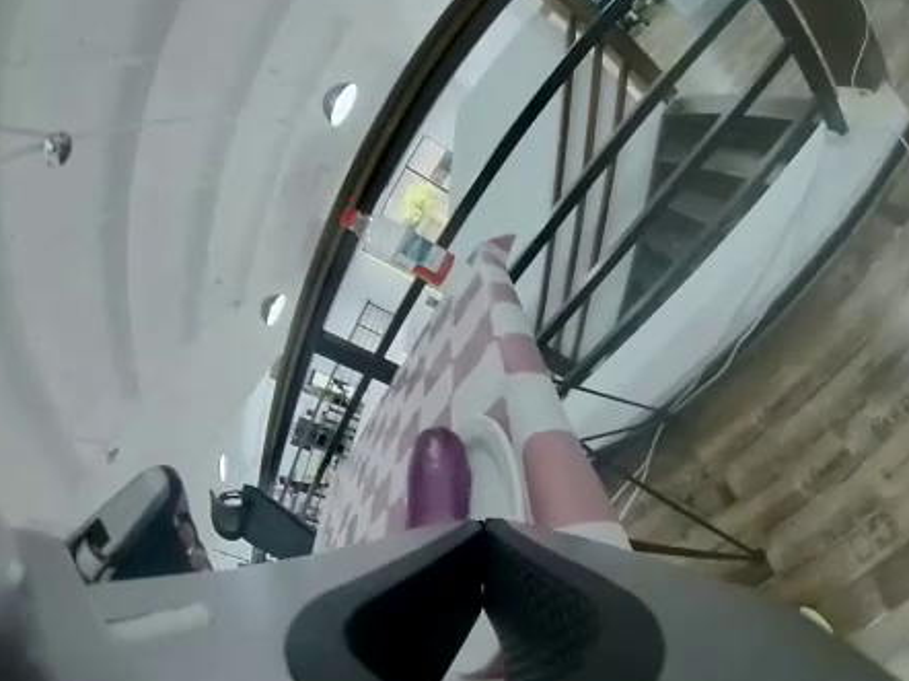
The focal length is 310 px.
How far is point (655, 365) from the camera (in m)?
0.951
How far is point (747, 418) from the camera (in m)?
0.716
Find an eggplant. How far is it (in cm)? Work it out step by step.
Pixel: (437, 472)
Endpoints: (408, 477), (469, 477)
Apparent size = 469 - 408 = 61 px
Actual size ≈ 4.7 cm
Depth = focal length · actual size / apparent size = 310 · 4.7 / 61 = 23.9 cm
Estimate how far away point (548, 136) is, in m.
1.694
